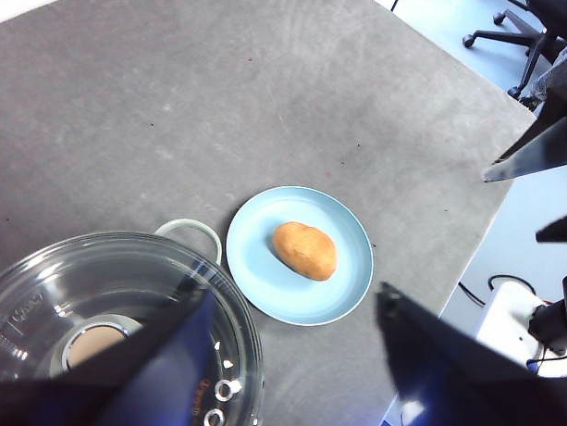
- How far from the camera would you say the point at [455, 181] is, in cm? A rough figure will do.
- roughly 70 cm
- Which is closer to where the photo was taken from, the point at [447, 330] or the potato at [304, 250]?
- the point at [447, 330]
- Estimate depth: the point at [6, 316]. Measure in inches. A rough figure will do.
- roughly 14 in
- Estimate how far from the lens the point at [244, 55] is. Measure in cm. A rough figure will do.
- roughly 74 cm
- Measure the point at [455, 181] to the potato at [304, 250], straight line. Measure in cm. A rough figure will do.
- roughly 33 cm
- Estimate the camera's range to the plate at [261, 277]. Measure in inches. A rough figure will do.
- roughly 21 in
